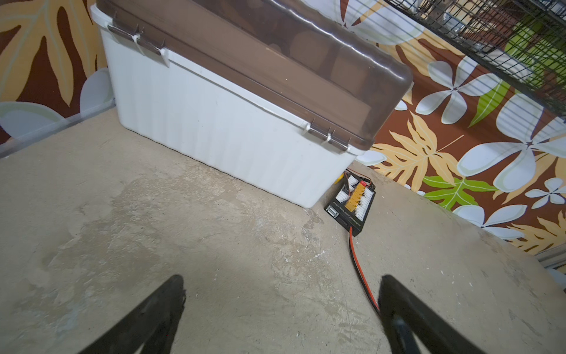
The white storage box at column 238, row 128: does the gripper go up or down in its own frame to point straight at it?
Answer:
up
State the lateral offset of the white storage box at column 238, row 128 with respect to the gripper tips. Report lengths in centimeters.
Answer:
5.0 cm left
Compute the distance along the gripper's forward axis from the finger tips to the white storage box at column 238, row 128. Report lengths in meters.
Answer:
0.181 m
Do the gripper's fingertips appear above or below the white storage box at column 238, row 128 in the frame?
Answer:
below
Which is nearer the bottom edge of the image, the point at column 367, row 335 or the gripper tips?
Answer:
the point at column 367, row 335
